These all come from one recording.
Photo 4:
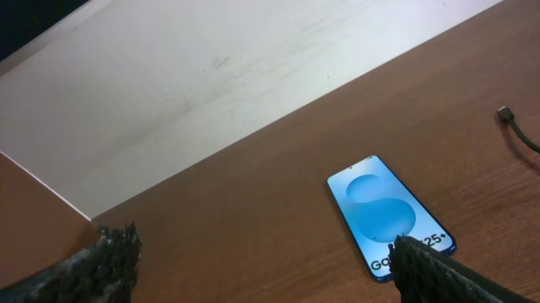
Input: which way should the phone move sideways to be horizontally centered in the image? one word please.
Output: Left
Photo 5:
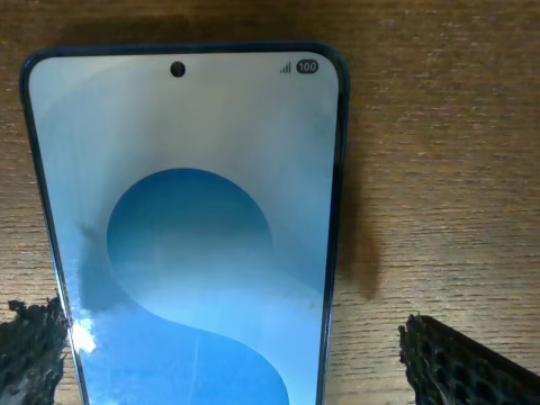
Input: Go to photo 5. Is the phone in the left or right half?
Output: Left
